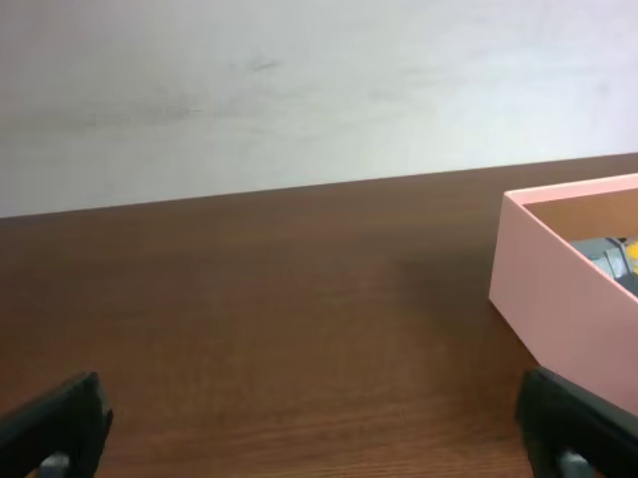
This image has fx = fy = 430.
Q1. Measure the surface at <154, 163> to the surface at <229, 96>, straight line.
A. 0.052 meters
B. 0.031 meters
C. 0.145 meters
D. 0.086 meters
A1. C

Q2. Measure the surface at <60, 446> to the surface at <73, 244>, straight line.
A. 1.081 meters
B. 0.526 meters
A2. B

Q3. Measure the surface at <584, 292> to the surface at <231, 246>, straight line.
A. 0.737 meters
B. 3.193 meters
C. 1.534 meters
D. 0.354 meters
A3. D

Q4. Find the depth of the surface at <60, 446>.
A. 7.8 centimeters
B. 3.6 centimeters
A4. A

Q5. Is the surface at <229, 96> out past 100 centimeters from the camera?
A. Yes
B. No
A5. B

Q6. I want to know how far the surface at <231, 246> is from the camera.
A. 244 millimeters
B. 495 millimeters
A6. B

